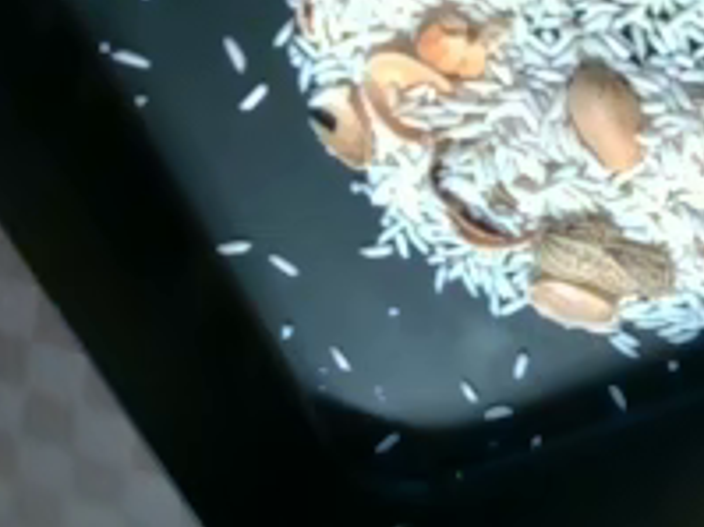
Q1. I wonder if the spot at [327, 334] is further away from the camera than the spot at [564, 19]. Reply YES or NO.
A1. YES

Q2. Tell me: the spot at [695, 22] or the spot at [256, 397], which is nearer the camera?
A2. From the camera's viewpoint, the closer of the spot at [695, 22] and the spot at [256, 397] is the spot at [695, 22].

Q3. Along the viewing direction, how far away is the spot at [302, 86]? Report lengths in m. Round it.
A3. The z-distance from the camera to the spot at [302, 86] is 0.22 meters.

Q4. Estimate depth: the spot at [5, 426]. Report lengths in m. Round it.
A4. From where the picture was taken, the spot at [5, 426] is about 0.27 meters away.

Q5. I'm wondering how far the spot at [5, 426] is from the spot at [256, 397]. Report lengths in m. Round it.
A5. In the real scene, the spot at [256, 397] and the spot at [5, 426] are separated by 0.06 meters, point to point.

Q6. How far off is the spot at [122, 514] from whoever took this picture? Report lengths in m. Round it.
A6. Measured from the camera, the spot at [122, 514] is 0.28 meters away.

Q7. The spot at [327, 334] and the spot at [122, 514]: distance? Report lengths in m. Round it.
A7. distance from the spot at [327, 334] to the spot at [122, 514] is roughly 0.07 meters

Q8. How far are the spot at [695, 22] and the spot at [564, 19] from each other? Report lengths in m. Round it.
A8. Between the spot at [695, 22] and the spot at [564, 19], the distance is 0.02 meters.

